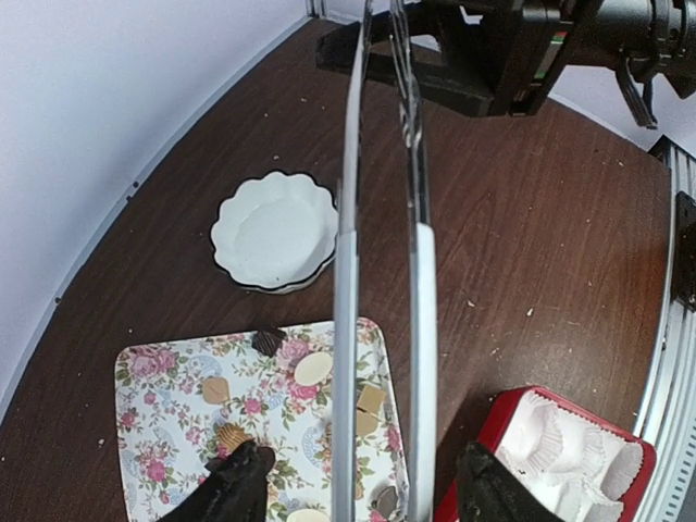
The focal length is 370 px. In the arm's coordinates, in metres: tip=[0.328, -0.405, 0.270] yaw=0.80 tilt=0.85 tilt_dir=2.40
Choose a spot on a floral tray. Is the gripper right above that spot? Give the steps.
Floral tray: at (165, 421)
Where the gripper would land: (361, 461)
Gap right in the picture: about -0.213 m
Gap up in the picture: about 0.001 m
Picture right, in the arm's axes = (cos(yaw), sin(yaw)) = (cos(0.80), sin(0.80)) = (0.697, 0.717)
Picture up, in the arm's axes = (-sin(yaw), cos(yaw)) = (-0.717, 0.697)
Move = gap right * picture right + gap up * picture up = -0.213 * (0.697, 0.717) + 0.001 * (-0.717, 0.697) = (-0.149, -0.152) m
Goal = tip + move = (0.328, -0.405) + (-0.149, -0.152) = (0.179, -0.557) m
Length of the move = sqrt((-0.149)^2 + (-0.152)^2) = 0.213 m
Lined up (within 0.02 m)? 0.213 >= 0.02, so no
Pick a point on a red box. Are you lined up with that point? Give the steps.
Red box: at (496, 424)
Where the gripper would land: (361, 461)
Gap right in the picture: about 0.115 m
Gap up in the picture: about 0.007 m
Picture right, in the arm's axes = (cos(yaw), sin(yaw)) = (cos(0.80), sin(0.80)) = (0.697, 0.717)
Picture up, in the arm's axes = (-sin(yaw), cos(yaw)) = (-0.717, 0.697)
Move = gap right * picture right + gap up * picture up = 0.115 * (0.697, 0.717) + 0.007 * (-0.717, 0.697) = (0.075, 0.087) m
Goal = tip + move = (0.328, -0.405) + (0.075, 0.087) = (0.403, -0.318) m
Length of the move = sqrt(0.075^2 + 0.087^2) = 0.115 m
Lined up (within 0.02 m)? 0.115 >= 0.02, so no
